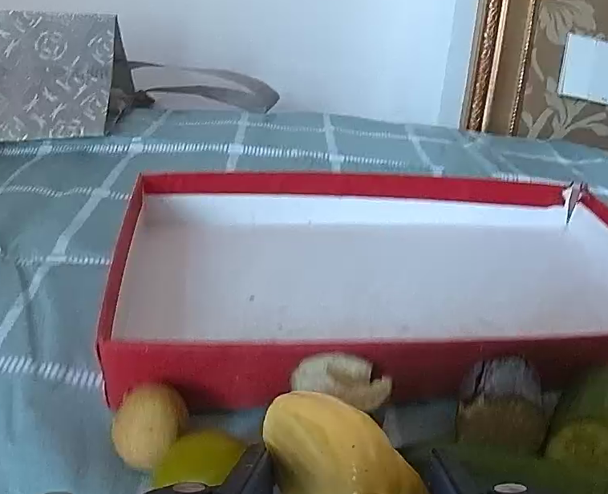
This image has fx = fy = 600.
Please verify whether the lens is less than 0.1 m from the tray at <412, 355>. nope
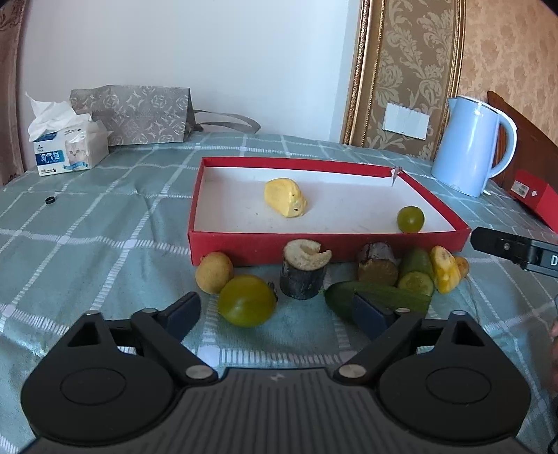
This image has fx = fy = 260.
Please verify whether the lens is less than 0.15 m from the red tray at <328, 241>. nope
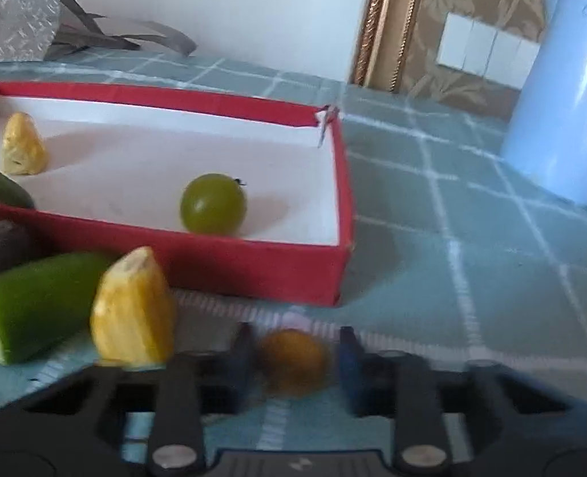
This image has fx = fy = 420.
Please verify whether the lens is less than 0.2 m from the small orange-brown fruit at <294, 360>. yep
